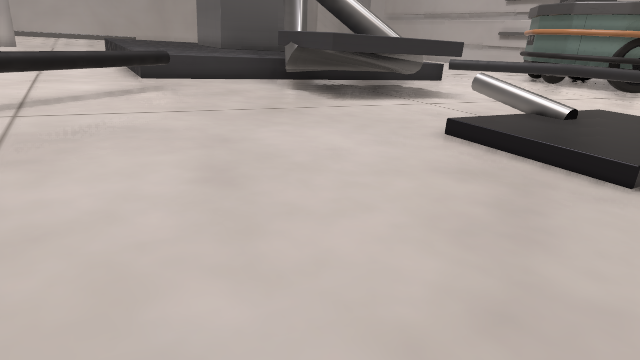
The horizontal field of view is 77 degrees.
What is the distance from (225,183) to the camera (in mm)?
280

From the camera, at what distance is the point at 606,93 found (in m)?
1.170

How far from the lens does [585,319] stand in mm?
160

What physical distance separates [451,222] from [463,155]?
17.1 cm

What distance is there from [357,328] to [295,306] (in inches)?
1.01

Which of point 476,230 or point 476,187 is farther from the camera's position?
point 476,187

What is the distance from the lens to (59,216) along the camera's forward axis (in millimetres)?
217

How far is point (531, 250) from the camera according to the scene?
213 mm

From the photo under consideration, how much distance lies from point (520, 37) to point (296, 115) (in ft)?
6.979

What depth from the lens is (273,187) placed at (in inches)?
10.96

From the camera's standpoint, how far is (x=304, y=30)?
833 mm

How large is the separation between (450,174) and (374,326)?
0.692 feet

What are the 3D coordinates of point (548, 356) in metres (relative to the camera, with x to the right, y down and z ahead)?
(0.079, 0.061, 0.140)

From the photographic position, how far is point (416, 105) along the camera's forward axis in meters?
0.699

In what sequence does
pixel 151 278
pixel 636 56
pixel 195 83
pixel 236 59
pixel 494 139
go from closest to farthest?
pixel 151 278, pixel 494 139, pixel 195 83, pixel 236 59, pixel 636 56

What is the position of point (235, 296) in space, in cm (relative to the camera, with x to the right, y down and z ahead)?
(-3.3, 4.6, 16.1)

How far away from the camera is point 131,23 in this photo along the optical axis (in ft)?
9.427

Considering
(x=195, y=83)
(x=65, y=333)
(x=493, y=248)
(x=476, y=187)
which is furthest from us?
(x=195, y=83)

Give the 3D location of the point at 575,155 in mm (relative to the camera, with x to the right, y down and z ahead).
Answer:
(224, -21, 356)

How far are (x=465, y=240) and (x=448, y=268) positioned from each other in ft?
0.116

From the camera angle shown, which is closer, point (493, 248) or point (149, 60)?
point (493, 248)

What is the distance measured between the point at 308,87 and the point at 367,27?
0.840 feet

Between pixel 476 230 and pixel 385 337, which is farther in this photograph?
pixel 476 230
